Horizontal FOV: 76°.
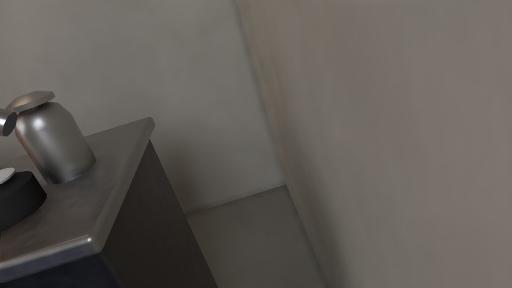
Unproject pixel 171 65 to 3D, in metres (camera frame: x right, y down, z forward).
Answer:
(-0.512, -0.476, 1.980)

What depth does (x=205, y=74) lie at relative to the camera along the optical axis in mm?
2028

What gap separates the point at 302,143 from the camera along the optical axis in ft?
3.250

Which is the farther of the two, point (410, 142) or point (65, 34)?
point (65, 34)

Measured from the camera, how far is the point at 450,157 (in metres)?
0.250

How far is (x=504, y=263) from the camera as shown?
0.739 ft

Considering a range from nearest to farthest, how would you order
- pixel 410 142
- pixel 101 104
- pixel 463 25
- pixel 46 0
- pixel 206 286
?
1. pixel 463 25
2. pixel 410 142
3. pixel 206 286
4. pixel 46 0
5. pixel 101 104

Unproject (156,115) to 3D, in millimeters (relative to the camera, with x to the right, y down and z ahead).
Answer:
(-637, -183, 2092)

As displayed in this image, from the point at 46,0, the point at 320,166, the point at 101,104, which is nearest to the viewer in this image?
the point at 320,166

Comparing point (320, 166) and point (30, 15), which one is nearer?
point (320, 166)

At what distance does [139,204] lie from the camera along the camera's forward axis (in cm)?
99.9

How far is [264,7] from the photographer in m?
0.918

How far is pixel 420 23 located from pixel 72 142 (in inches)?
37.47

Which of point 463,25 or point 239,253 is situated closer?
point 463,25

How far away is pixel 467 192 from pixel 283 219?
1896mm

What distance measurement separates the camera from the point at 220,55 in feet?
6.540

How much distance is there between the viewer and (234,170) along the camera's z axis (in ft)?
7.631

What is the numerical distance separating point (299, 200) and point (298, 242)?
12.24 inches

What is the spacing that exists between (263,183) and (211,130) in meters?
0.563

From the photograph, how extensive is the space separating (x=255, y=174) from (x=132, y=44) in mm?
1167

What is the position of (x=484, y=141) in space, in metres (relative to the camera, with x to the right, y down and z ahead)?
(0.146, -0.002, 0.208)

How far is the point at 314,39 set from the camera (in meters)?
0.520

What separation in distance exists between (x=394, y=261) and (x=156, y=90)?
6.018 ft
